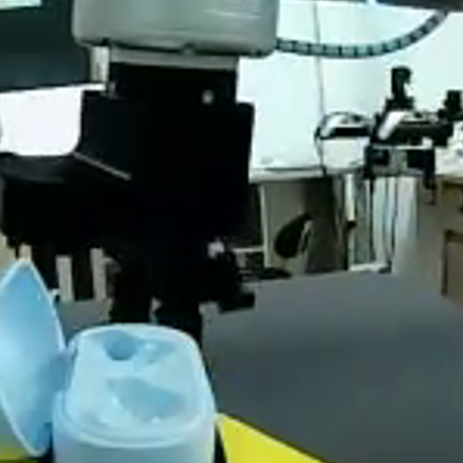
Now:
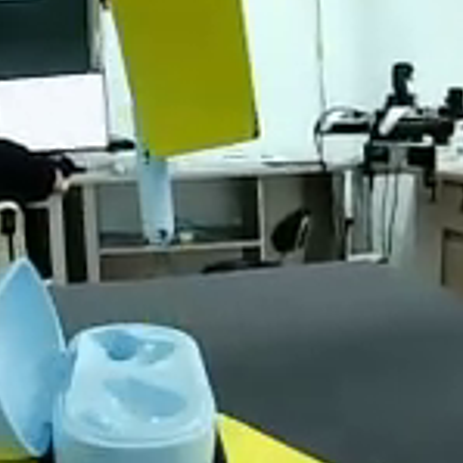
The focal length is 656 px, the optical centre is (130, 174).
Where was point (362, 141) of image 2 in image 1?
[361, 145]
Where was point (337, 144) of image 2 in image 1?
[337, 148]
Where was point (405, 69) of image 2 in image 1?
[403, 73]
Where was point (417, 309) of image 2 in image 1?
[412, 314]
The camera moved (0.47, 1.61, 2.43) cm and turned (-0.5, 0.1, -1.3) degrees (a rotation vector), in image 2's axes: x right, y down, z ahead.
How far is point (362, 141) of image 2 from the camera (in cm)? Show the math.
Match in image 1: (361, 145)
Lens distortion: too large to triangulate
Estimated depth: about 251.6 cm
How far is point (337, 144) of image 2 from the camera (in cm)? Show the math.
Match in image 1: (337, 148)
Lens distortion: too large to triangulate
Estimated depth: about 257.5 cm
